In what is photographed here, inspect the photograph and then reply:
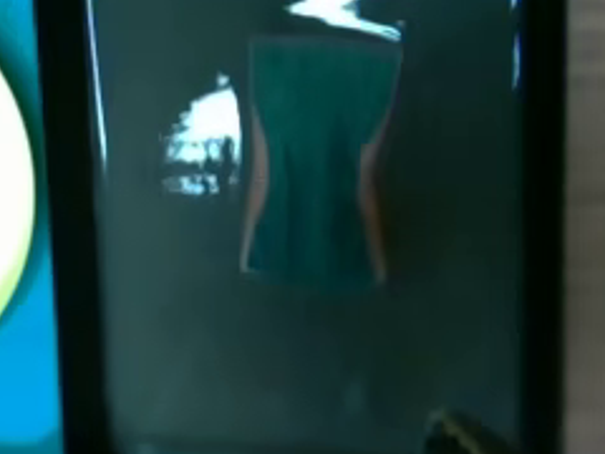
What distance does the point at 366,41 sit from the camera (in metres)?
0.32

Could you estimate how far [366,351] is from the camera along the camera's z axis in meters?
0.35

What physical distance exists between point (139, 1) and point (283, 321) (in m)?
0.14

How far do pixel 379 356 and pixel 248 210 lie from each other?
7.9 centimetres

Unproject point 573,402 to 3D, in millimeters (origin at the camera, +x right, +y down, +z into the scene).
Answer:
(102, 66, 346)

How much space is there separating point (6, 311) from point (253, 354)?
0.11m

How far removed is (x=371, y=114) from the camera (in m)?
0.33

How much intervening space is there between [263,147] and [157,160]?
0.146 ft

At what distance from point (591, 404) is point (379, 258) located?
0.318ft

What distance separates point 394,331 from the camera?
1.125ft

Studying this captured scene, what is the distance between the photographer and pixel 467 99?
1.051 feet

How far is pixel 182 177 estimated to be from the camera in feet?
1.11

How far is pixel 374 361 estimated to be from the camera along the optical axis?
347 millimetres

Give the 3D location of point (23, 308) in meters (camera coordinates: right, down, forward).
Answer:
(-0.125, 0.037, 0.358)

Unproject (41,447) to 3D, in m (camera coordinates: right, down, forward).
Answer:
(-0.119, 0.101, 0.369)

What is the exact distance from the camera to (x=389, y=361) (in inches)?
13.63

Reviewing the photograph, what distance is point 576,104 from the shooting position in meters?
0.32

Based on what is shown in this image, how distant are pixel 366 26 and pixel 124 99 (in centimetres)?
10.2
